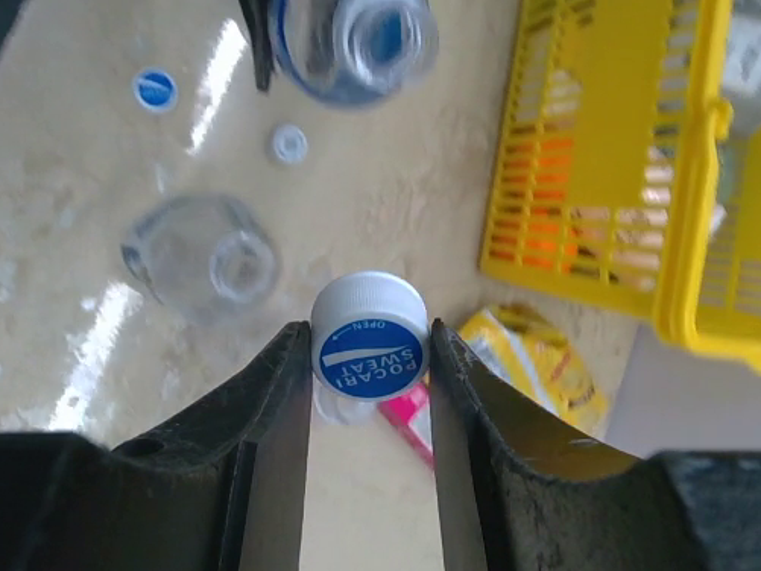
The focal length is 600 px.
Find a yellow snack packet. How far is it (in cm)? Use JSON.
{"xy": [511, 337], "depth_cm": 56.5}
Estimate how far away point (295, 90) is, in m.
0.483
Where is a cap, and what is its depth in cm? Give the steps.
Location: (369, 316)
Edge pixels: (370, 272), (370, 400)
Apparent size = 400 - 272 = 128 px
True size ≈ 3.2 cm
Depth = focal length × true size / apparent size = 600 × 3.2 / 128 = 15.0 cm
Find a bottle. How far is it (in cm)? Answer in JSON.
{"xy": [353, 23], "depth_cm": 19.4}
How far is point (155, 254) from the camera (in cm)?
30.2
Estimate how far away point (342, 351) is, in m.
0.141
